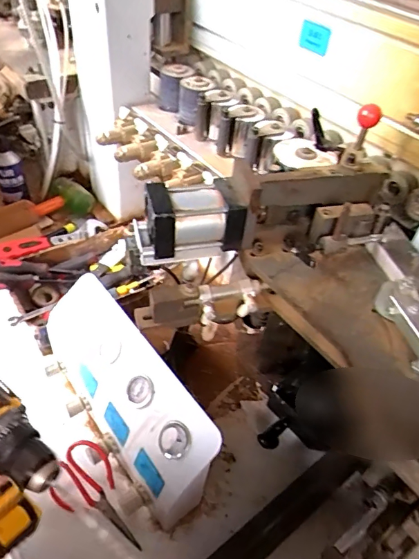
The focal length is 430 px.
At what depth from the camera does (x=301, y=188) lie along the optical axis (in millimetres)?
575

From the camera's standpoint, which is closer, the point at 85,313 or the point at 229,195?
the point at 229,195

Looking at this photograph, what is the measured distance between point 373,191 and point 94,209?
2.411ft

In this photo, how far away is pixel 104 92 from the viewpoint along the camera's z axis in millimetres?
899

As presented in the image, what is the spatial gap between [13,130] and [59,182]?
0.167 metres

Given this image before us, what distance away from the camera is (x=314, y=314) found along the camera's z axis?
53.4cm

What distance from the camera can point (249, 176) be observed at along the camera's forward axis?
0.552 m

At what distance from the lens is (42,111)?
1.041 metres

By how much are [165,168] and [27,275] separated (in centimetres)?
34.4

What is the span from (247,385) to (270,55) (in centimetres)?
59.9

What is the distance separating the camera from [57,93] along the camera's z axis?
3.113 ft

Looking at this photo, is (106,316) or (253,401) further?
(253,401)

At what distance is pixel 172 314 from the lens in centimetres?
56.6

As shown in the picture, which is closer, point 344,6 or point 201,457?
point 201,457

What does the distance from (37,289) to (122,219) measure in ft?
1.000

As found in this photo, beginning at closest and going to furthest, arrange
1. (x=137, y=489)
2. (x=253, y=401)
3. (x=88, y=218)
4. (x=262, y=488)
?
(x=137, y=489) → (x=262, y=488) → (x=253, y=401) → (x=88, y=218)

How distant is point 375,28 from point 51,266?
2.330 feet

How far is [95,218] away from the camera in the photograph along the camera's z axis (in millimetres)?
1083

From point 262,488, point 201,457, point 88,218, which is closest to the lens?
point 201,457

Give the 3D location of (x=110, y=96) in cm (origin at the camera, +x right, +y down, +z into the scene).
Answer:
(-20.0, -37.2, 88.1)

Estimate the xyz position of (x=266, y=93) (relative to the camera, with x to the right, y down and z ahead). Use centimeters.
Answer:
(10.7, -35.1, 81.5)

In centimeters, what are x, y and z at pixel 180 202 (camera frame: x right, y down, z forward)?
(-3.7, -10.0, 56.2)

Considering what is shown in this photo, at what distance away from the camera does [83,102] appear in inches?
38.42
